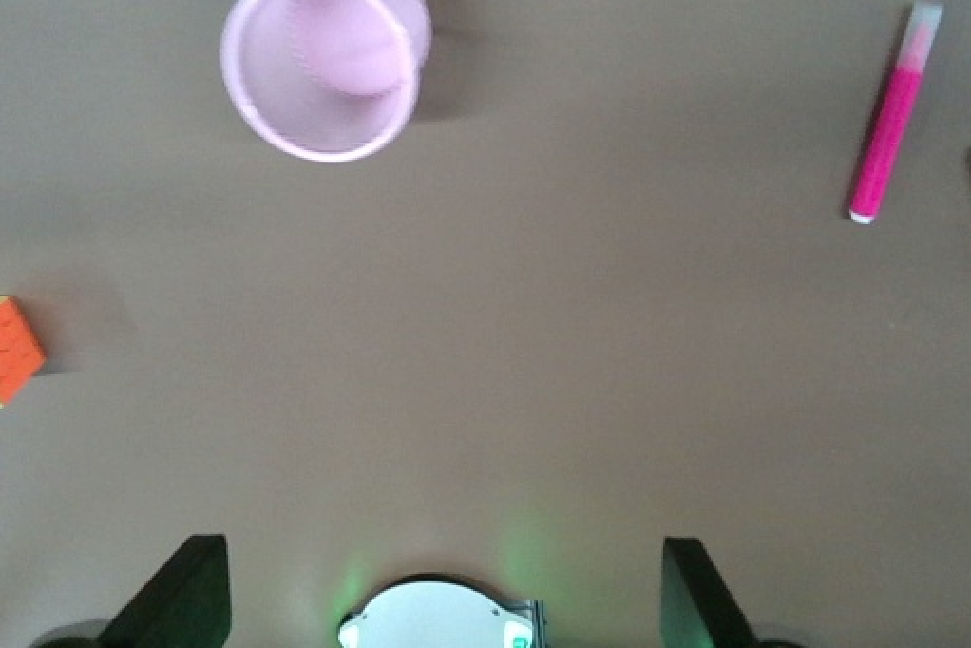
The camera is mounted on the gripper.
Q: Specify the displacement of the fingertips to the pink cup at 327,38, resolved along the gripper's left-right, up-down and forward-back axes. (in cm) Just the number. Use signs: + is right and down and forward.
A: (-8.5, -19.2, 27.7)
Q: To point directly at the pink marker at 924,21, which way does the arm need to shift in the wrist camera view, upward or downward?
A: up
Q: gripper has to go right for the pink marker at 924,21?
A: Yes
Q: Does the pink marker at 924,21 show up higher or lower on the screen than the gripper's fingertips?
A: Higher
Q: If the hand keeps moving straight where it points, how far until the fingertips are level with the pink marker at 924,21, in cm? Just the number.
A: 27.0
